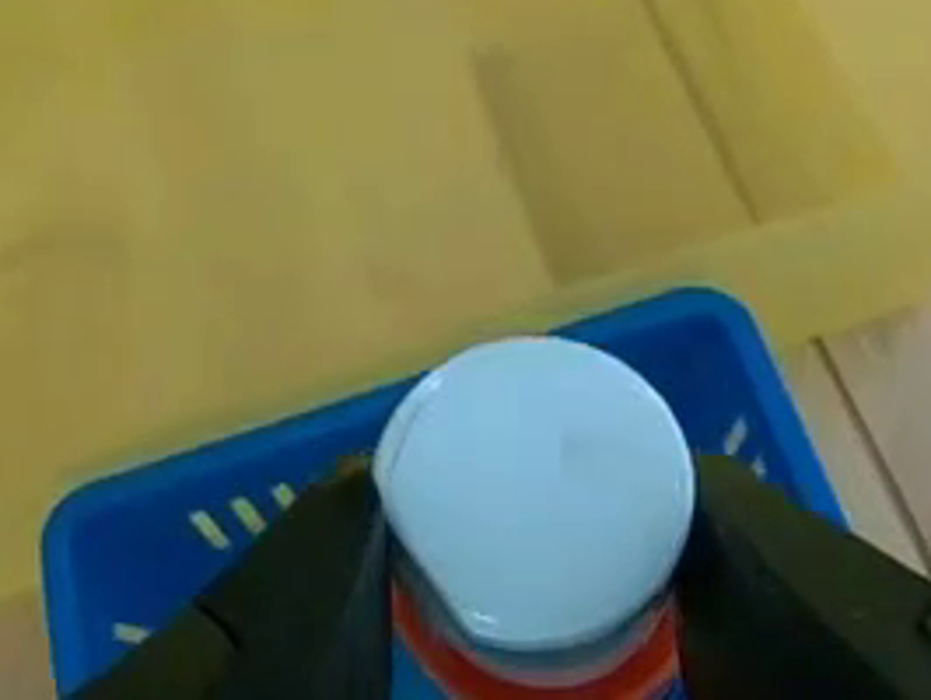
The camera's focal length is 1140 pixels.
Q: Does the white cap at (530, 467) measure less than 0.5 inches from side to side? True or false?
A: false
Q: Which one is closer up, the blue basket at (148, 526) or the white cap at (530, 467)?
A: white cap
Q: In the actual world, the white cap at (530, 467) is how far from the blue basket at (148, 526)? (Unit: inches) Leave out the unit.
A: 4.0
